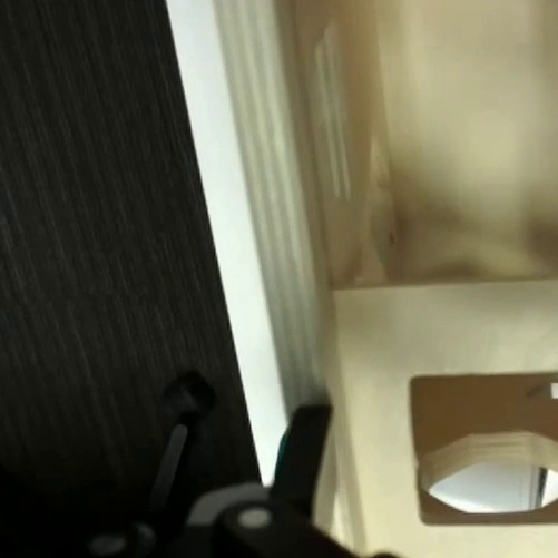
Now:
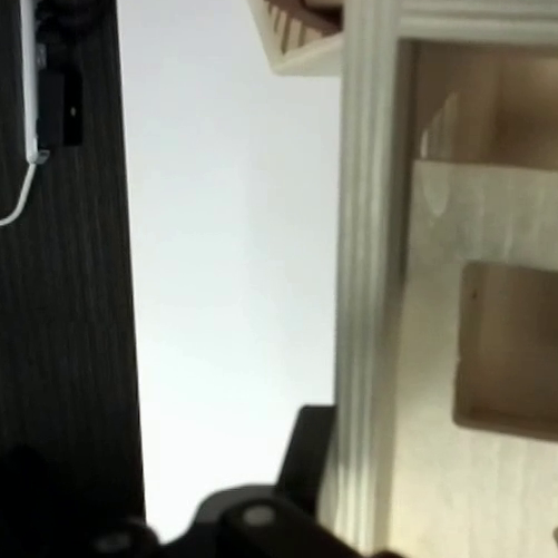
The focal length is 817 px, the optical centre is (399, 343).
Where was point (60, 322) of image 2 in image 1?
out of view
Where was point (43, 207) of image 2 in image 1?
out of view
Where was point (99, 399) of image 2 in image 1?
[50, 386]
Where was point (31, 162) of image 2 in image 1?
out of view
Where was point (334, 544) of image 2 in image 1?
on the gripper
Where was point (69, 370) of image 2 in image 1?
[9, 362]
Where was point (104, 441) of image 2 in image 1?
[64, 430]
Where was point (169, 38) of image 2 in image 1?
out of view
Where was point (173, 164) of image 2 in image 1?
out of view
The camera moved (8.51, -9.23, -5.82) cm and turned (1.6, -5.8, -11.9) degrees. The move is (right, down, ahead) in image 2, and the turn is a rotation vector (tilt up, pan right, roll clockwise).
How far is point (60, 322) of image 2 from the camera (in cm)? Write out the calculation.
Same point in image 1: out of view, so can't triangulate
Depth by eye ≈ 134.3 cm
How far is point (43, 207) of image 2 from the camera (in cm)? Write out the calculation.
Same point in image 1: out of view, so can't triangulate
Depth by eye ≈ 128.2 cm
